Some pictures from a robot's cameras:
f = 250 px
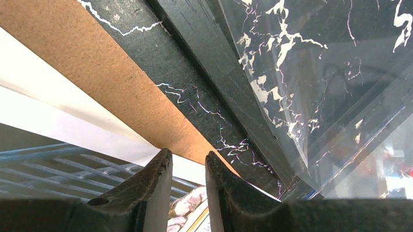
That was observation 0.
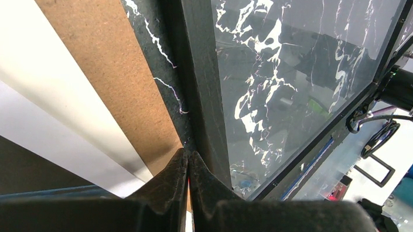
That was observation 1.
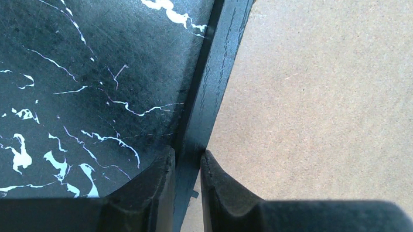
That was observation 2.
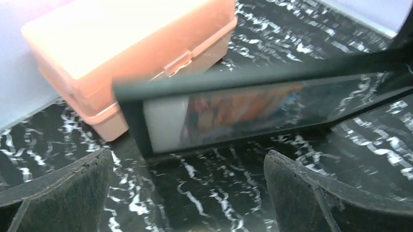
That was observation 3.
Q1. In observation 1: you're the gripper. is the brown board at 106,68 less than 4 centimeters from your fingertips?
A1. no

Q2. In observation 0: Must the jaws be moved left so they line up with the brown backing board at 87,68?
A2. yes

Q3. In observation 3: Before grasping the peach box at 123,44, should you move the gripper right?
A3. no

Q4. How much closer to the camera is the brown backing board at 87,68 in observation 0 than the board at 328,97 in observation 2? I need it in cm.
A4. 4.9 centimeters

